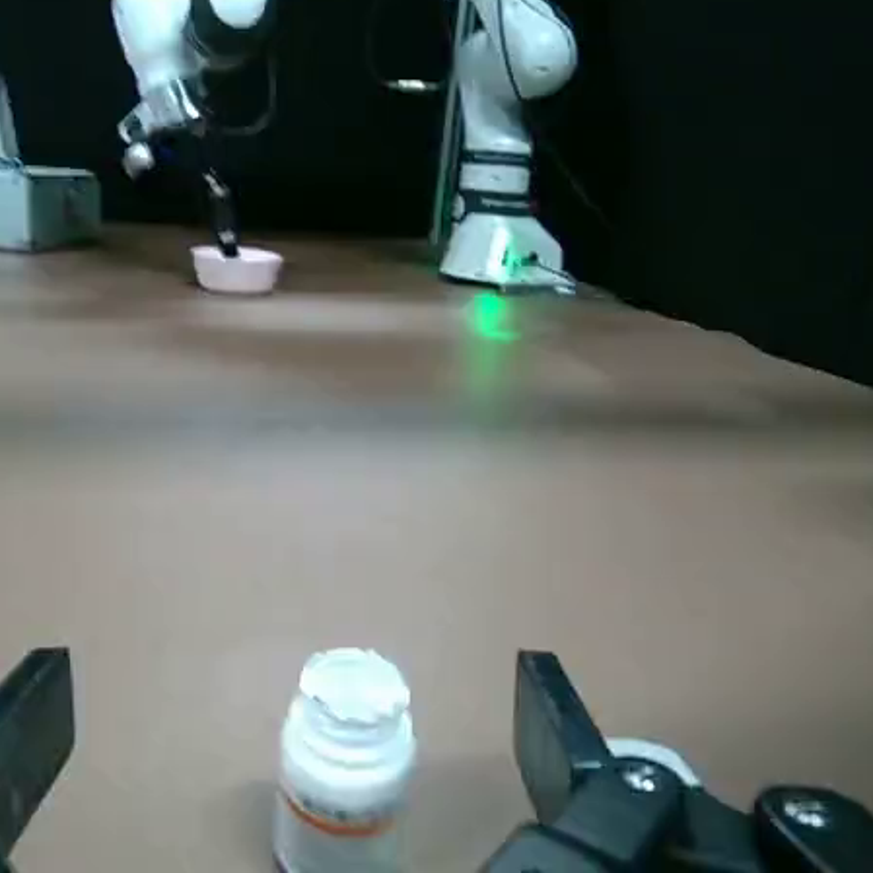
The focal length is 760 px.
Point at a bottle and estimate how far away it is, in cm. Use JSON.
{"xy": [343, 778], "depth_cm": 18.1}
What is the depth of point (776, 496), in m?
0.47
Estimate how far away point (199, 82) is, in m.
0.98
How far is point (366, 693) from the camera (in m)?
0.19
